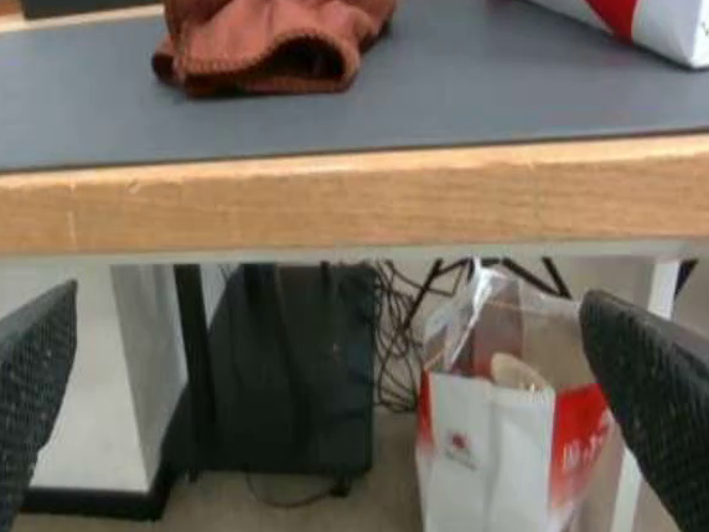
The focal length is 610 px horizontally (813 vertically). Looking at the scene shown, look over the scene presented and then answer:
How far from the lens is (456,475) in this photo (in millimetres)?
1008

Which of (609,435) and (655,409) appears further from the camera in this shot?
(609,435)

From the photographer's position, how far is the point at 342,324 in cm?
151.0

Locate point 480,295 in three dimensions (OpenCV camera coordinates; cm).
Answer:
(22.2, 4.3, 112.8)

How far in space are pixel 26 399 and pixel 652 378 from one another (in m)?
0.10

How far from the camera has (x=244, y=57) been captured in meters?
0.27

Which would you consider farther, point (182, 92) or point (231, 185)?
point (182, 92)

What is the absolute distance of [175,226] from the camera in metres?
0.21

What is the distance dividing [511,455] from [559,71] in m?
0.76

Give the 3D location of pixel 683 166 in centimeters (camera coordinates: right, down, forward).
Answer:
(9.7, -2.2, 19.5)

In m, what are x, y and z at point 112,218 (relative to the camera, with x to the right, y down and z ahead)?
(-0.088, -0.013, 0.210)

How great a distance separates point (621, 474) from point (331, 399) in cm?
56.2

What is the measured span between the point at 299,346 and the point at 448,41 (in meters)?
1.14

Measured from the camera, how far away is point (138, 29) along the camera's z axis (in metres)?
0.52

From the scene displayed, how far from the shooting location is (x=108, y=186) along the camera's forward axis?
8.13 inches

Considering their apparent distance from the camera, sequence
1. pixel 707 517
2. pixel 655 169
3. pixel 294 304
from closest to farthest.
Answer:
1. pixel 707 517
2. pixel 655 169
3. pixel 294 304

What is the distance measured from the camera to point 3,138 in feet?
0.82

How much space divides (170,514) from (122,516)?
0.10 meters

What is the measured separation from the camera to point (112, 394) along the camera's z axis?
108.3 centimetres

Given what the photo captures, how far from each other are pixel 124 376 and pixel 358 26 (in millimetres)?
895

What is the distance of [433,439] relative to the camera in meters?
1.01

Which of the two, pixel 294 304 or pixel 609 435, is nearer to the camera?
pixel 609 435

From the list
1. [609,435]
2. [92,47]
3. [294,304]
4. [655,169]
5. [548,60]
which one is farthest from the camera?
[294,304]
